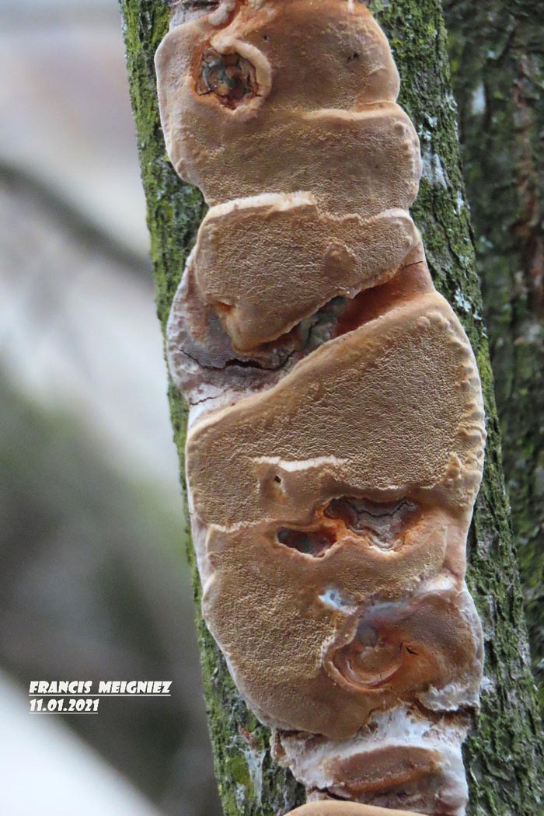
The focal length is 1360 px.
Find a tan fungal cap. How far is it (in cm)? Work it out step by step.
Position in the image: (350, 425)
Edges: (192, 491), (476, 374)
Apparent size = √((476 − 192)² + (491 − 374)²) = 307 px
Physical size ≈ 6.0 cm
Depth = focal length × physical size ÷ apparent size = 1360 × 6.0 ÷ 307 = 26.6 cm
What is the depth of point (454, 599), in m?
0.273
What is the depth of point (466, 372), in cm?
27.1
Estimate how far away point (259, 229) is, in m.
0.261
